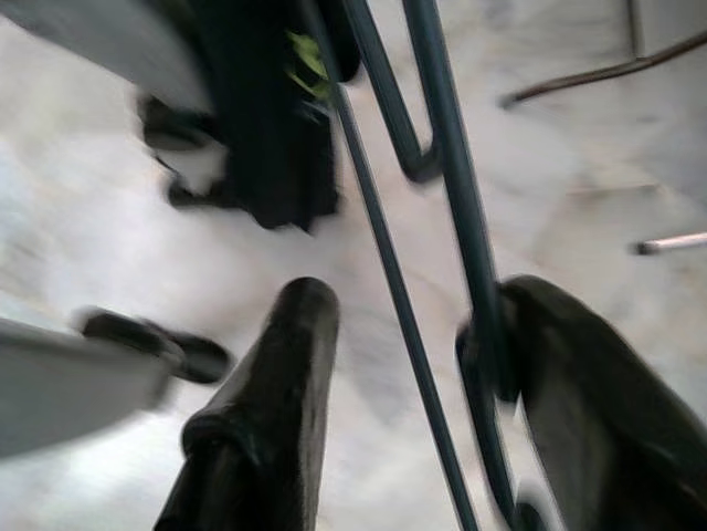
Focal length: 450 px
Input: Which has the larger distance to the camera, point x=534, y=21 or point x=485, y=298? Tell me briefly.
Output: Farther: point x=534, y=21
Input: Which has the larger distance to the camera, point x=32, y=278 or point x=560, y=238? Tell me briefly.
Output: Farther: point x=560, y=238
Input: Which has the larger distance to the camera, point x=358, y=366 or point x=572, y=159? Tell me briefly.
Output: Farther: point x=572, y=159
